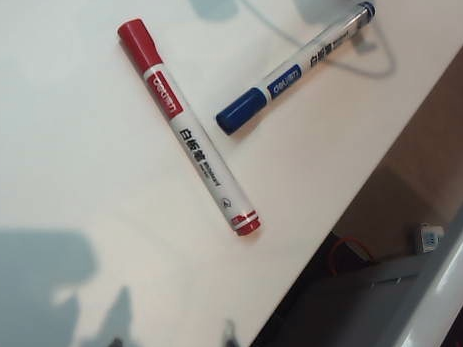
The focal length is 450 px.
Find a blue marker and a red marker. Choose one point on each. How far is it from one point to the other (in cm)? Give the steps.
Blue marker: pixel (316, 49), depth ~ 29.7 cm
Red marker: pixel (212, 169), depth ~ 26.2 cm
Offset in the image plane ~ 10.4 cm
Depth offset = 29.7 - 26.2 = 3.5 cm
Straight-line distance = sqrt(offset in the image plane**2 + depth offset**2) = sqrt(10.4**2 + 3.5**2) = 11.0 cm
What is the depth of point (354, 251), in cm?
105.1
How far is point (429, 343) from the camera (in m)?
0.289
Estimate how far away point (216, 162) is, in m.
0.263
